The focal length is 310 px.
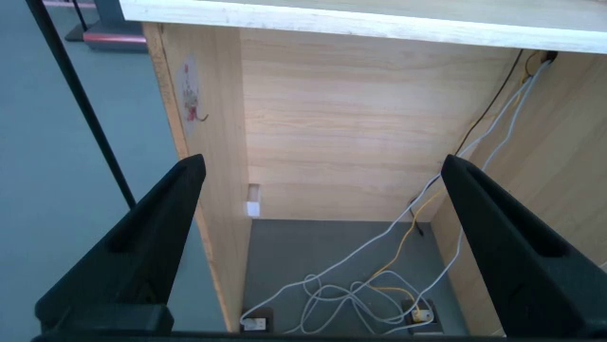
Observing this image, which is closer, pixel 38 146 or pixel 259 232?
pixel 259 232

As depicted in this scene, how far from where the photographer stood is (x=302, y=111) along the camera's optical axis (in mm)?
872

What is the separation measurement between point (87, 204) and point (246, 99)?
0.821 m

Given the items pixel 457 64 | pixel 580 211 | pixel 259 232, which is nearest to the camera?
pixel 580 211

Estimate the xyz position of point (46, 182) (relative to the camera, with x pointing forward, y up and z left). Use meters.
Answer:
(1.250, 0.013, 1.009)

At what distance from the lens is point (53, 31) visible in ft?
1.861

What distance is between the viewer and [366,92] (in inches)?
33.20

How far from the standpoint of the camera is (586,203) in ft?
2.200

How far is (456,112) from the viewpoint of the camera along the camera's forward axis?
90.1 cm

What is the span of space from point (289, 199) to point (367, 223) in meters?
0.327

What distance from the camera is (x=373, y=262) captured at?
1.140 metres

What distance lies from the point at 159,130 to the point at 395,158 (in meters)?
1.109

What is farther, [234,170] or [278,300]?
[278,300]

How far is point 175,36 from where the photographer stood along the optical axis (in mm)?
311

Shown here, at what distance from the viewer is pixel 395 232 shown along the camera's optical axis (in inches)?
48.21

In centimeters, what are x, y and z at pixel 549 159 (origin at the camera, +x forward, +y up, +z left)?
(75.1, 6.3, -57.2)

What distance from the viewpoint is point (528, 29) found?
0.855ft

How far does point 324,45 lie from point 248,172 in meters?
0.442

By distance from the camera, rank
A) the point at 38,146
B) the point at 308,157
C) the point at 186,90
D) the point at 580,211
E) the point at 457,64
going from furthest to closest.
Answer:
the point at 38,146 > the point at 308,157 > the point at 457,64 > the point at 580,211 > the point at 186,90

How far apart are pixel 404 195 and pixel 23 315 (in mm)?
1256

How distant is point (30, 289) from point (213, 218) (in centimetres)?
89.5

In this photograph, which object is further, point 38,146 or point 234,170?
point 38,146

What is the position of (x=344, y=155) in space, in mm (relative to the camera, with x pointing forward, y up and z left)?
(998, 91, -125)
